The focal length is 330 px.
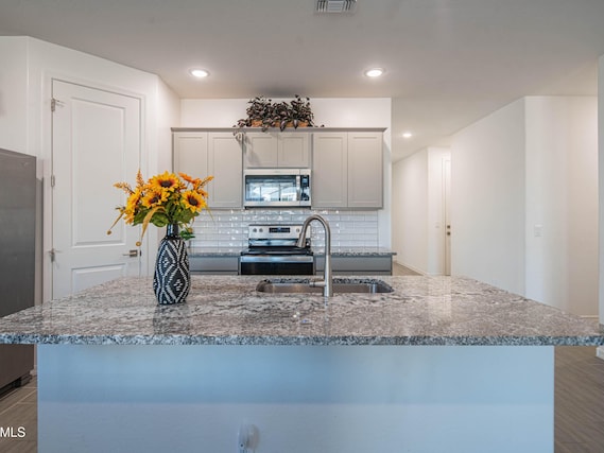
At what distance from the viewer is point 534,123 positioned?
386 cm

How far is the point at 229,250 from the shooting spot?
3568 millimetres

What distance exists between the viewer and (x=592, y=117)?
12.8 ft

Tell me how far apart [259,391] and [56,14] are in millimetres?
2795

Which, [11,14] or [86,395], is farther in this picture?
[11,14]

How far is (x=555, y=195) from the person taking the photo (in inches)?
153

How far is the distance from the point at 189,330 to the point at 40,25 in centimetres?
280

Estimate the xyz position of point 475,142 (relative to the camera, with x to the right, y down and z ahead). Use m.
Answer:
(2.56, -1.25, 5.02)

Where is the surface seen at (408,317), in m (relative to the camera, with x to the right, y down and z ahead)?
(0.35, 0.30, 1.11)

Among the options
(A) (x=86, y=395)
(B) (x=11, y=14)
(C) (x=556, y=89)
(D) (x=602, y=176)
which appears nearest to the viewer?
(A) (x=86, y=395)

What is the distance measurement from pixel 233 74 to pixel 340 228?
199 cm

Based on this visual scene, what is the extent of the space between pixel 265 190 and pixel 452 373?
8.56ft

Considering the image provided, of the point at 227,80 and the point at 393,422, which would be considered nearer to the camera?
the point at 393,422

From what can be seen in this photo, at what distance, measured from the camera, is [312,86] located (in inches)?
138

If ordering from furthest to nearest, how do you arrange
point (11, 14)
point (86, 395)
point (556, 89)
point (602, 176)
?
point (556, 89) → point (602, 176) → point (11, 14) → point (86, 395)

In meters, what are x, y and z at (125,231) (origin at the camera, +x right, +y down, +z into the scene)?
(-1.63, 0.05, 3.00)

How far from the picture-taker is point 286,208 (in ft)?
11.6

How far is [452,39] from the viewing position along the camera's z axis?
264cm

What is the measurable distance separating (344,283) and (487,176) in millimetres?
3821

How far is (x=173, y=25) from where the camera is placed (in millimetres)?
2383

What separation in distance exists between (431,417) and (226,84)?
3.34 m

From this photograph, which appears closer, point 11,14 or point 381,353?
point 381,353

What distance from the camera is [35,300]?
2500 mm
